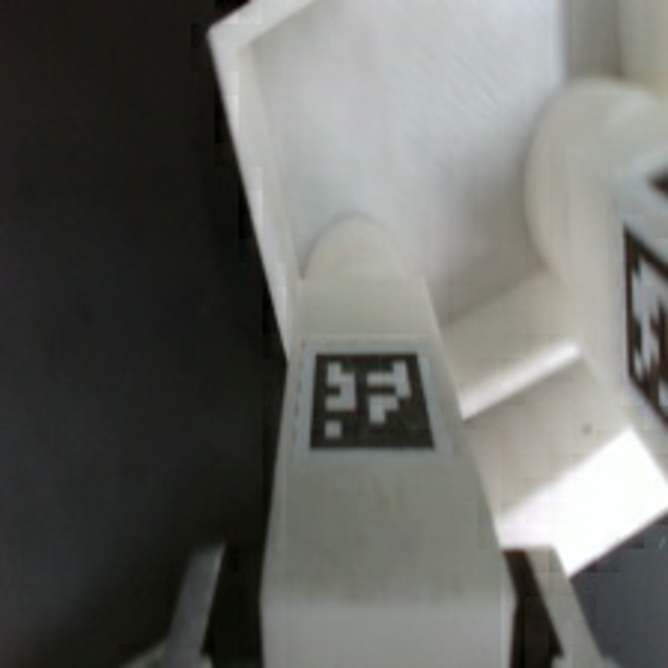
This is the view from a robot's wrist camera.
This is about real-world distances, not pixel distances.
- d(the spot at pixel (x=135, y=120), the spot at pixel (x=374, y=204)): 7 cm
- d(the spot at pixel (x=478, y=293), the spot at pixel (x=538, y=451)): 3 cm
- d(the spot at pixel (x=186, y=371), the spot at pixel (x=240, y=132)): 6 cm
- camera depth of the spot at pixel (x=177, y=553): 16 cm
